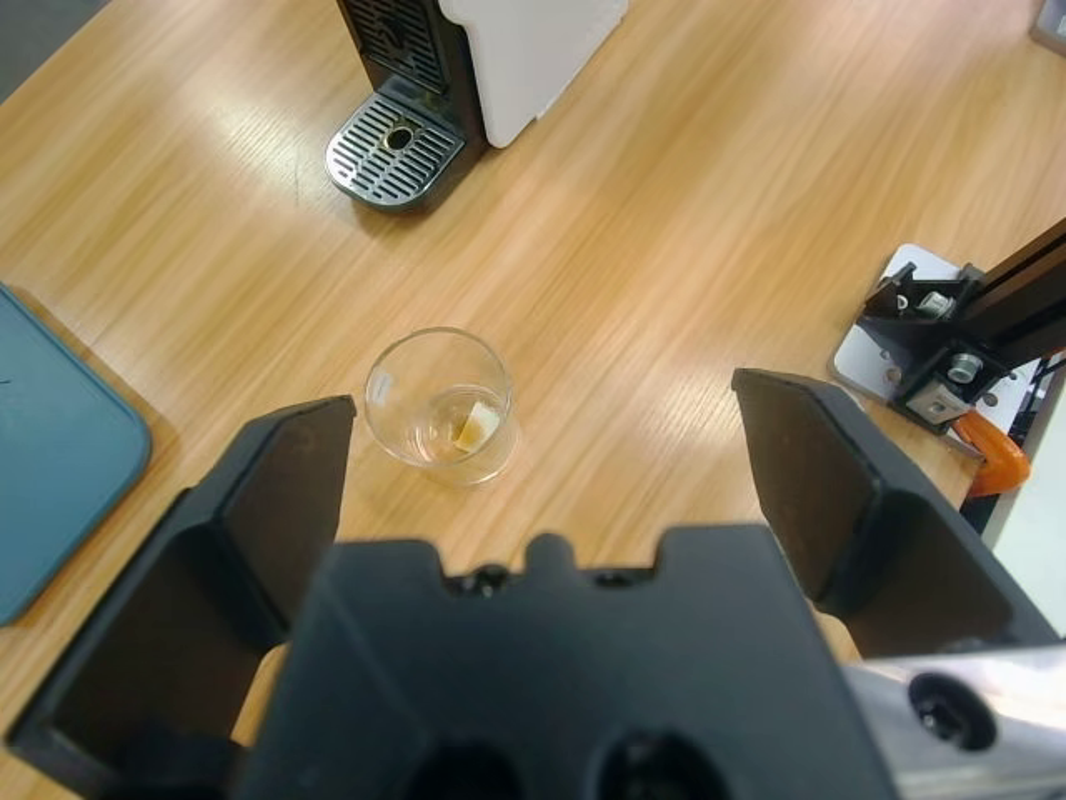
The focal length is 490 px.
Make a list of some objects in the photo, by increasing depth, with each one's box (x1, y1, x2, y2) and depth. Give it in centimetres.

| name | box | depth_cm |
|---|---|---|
| black metal bracket | [858, 220, 1066, 435] | 27.9 |
| orange clamp | [953, 412, 1031, 498] | 28.8 |
| black white coffee machine | [326, 0, 628, 210] | 30.2 |
| clear glass cup | [365, 327, 518, 485] | 32.6 |
| blue tray | [0, 285, 150, 625] | 32.7 |

